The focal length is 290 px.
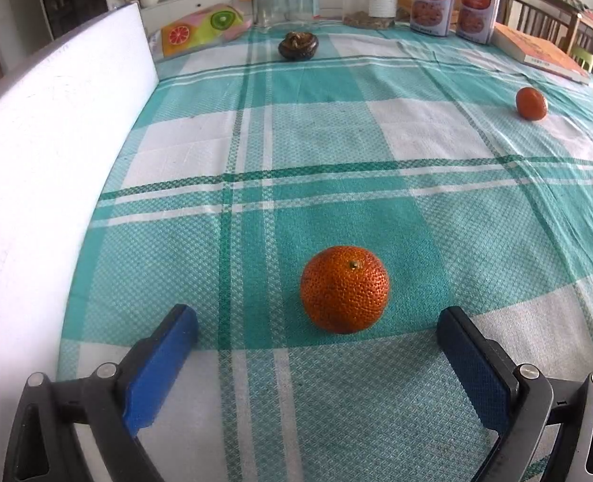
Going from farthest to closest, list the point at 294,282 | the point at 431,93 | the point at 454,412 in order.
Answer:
the point at 431,93
the point at 294,282
the point at 454,412

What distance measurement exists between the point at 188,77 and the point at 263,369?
0.935 ft

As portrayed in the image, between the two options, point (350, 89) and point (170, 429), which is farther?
point (350, 89)

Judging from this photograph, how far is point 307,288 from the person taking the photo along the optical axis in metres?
0.10

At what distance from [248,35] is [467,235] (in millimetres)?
374

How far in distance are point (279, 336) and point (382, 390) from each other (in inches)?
1.79

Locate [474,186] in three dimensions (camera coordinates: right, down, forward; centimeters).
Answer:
(10.5, -3.2, 14.8)

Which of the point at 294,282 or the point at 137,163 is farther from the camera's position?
the point at 137,163

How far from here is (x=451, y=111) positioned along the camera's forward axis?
0.638 ft

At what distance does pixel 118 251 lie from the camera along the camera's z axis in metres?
0.14

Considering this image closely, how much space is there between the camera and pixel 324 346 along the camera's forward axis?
0.354 ft

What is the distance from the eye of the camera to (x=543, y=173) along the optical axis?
0.15 m

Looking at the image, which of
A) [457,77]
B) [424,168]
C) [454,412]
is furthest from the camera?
[457,77]

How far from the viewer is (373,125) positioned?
18.5 cm

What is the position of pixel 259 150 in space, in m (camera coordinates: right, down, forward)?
(-0.023, -0.056, 0.176)

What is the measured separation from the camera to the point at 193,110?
0.21m

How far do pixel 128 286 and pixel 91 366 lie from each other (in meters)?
0.05

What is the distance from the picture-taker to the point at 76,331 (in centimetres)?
11.4

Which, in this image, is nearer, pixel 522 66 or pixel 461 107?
pixel 461 107

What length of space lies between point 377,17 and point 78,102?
1.276 feet

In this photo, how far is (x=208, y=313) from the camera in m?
0.12

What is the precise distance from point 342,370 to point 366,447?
0.03 meters

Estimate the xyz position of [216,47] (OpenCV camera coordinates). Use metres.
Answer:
(-0.108, -0.248, 0.309)
